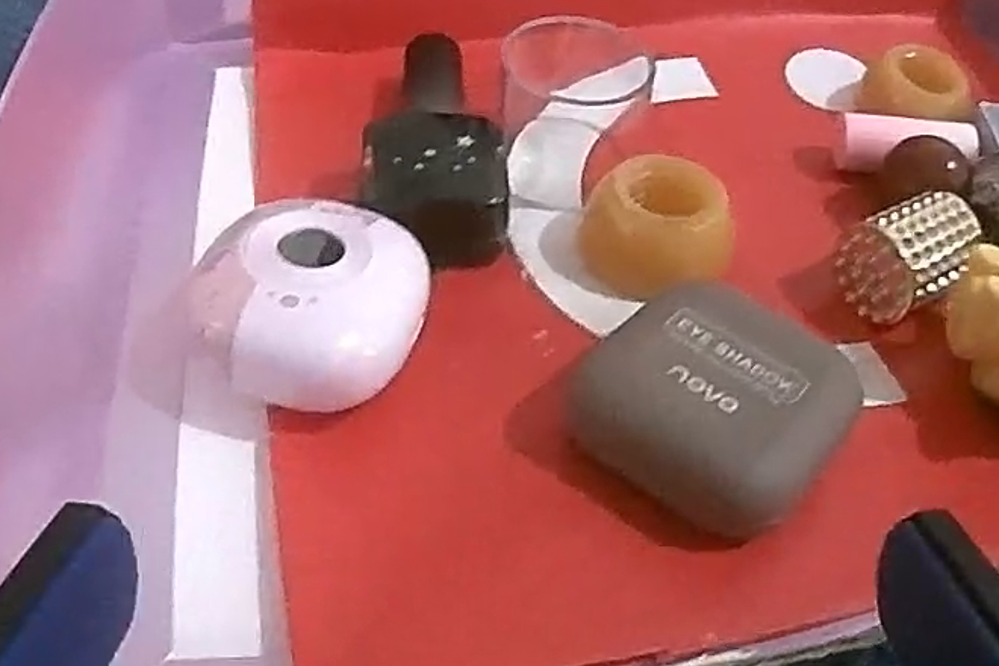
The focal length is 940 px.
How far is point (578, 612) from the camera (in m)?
0.152
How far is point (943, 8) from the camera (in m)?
0.314
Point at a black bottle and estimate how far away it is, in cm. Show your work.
Pixel: (435, 182)
Opposite edges: (362, 149), (508, 155)
Size in pixels = sqrt((508 - 362)^2 + (155 - 149)^2) = 146 px
Actual size: about 3.4 cm
Distance = focal length * actual size / size in pixels = 940 * 3.4 / 146 = 21.9 cm
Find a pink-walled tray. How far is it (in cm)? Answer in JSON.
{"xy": [24, 256], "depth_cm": 14.5}
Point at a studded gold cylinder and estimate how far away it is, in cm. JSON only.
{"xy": [910, 256], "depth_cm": 19.6}
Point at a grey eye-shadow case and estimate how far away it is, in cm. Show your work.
Pixel: (713, 407)
Opposite edges: (610, 333), (820, 477)
Size in pixels = sqrt((820 - 610)^2 + (477 - 333)^2) = 255 px
Actual size: about 4.8 cm
Distance = focal length * actual size / size in pixels = 940 * 4.8 / 255 = 17.7 cm
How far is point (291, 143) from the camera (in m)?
0.246
